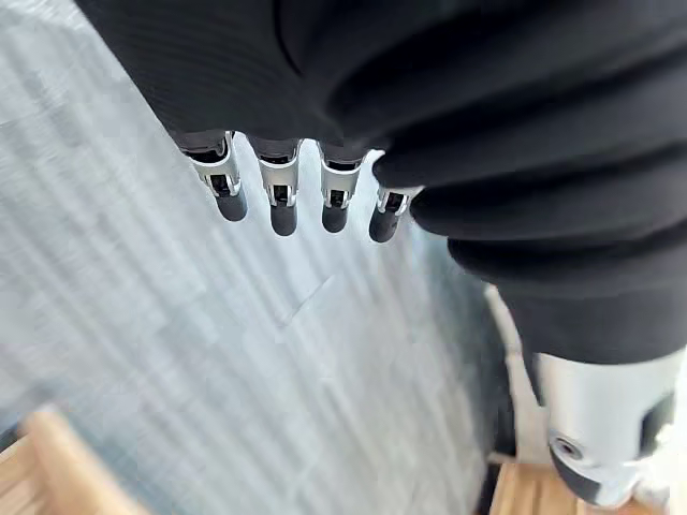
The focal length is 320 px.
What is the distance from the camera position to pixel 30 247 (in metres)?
0.48

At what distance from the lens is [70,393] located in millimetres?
522

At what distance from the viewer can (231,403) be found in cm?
72.7

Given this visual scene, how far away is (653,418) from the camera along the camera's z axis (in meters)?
0.15

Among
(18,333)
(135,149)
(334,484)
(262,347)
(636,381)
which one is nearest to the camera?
(636,381)

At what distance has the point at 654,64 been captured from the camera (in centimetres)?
3.8

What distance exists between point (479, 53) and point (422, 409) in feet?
4.62

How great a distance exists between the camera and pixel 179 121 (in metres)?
0.10

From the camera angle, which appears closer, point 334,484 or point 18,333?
point 18,333

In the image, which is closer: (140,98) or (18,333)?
(18,333)

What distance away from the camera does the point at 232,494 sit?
739 mm

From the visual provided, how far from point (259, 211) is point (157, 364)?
0.37 m

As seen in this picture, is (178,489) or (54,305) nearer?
(54,305)

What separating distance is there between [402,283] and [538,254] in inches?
41.89

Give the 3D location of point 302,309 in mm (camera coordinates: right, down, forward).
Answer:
(-128, 107, 852)

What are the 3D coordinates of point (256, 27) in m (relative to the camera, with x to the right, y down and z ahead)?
(-0.019, -0.048, 0.064)

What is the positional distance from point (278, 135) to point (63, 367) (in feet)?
2.07

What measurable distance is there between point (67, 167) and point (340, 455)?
37.57 inches

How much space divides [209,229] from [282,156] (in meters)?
0.60

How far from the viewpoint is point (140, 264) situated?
58.6 centimetres

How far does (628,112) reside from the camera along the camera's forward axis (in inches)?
1.68

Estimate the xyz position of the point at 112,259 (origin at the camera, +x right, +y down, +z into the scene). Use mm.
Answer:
(-407, -17, 556)

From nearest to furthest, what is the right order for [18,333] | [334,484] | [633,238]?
[633,238], [18,333], [334,484]
